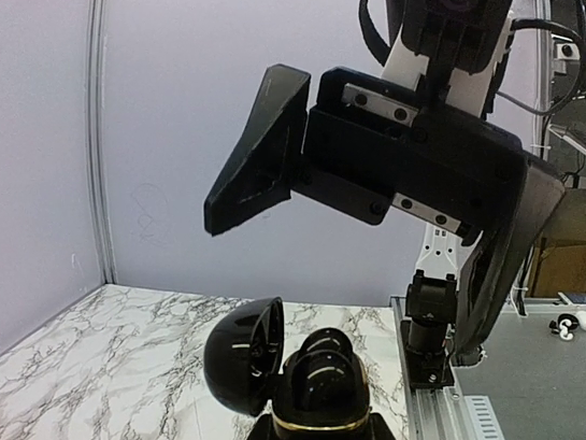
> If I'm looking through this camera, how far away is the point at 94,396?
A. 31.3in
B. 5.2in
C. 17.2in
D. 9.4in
C
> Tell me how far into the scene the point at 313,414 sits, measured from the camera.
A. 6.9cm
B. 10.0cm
A
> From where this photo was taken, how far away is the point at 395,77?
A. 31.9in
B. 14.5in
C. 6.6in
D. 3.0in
C
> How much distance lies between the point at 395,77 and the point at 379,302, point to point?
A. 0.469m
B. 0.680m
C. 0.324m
B
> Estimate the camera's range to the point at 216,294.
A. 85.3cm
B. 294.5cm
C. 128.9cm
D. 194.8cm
A
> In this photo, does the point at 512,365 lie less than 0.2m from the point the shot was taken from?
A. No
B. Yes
A
